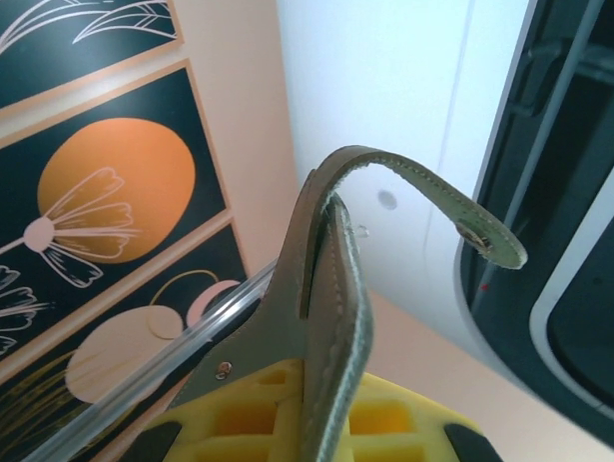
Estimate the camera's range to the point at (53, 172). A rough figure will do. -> 0.6m
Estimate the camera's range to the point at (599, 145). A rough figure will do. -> 1.8m
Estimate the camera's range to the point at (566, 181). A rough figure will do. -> 2.0m
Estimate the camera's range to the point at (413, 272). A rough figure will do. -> 2.8m
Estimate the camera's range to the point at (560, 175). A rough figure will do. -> 2.0m
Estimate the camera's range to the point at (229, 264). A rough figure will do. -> 0.9m
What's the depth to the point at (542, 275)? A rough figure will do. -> 2.1m
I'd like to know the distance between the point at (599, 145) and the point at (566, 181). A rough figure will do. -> 0.2m
